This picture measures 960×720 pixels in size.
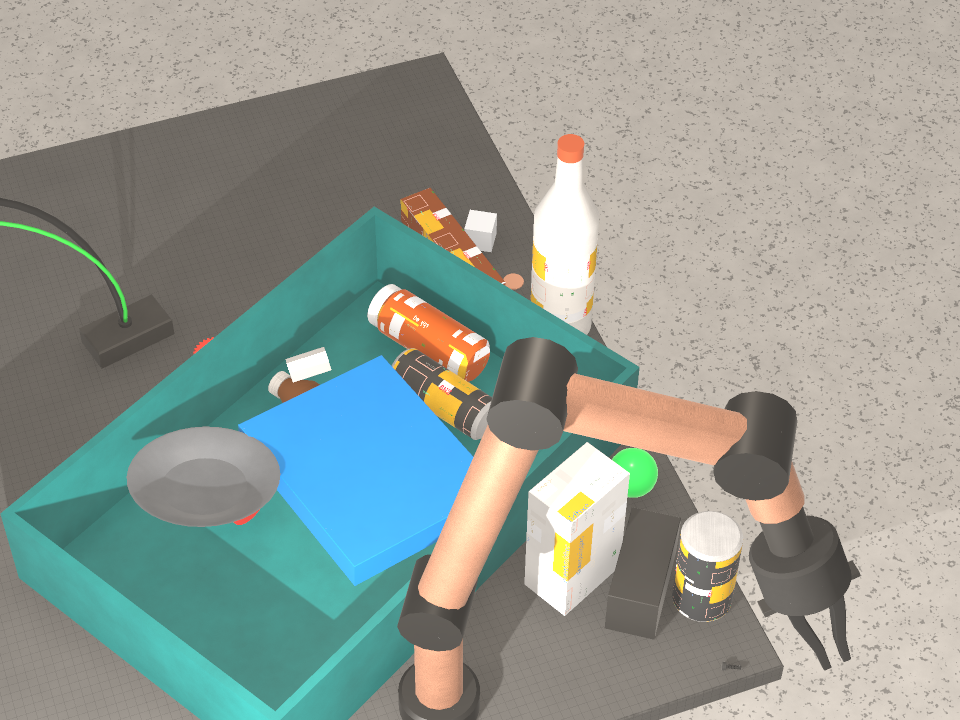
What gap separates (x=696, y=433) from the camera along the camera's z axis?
1.729 m

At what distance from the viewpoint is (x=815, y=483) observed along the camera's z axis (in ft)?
11.412

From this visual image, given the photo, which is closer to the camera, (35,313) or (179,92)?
(35,313)

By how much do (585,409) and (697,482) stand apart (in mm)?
1809

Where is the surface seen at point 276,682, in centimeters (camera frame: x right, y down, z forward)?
(-21.6, 34.3, 214.5)

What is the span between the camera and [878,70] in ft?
13.715

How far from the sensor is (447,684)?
2054 millimetres

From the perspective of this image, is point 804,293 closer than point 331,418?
No

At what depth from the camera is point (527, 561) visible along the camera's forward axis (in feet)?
7.202

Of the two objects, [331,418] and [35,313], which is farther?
[35,313]

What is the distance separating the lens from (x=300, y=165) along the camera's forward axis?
2664 millimetres

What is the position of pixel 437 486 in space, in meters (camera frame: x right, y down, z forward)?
(-0.046, 0.138, 2.207)

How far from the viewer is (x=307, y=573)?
223.6cm

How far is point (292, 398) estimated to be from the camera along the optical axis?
2287 millimetres

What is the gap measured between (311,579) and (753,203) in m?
1.917

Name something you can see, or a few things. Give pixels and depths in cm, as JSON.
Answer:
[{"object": "jar", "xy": [428, 331], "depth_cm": 239.7}, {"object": "can", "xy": [707, 566], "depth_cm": 211.9}]

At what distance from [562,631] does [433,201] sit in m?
0.637

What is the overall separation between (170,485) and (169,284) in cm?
40.2
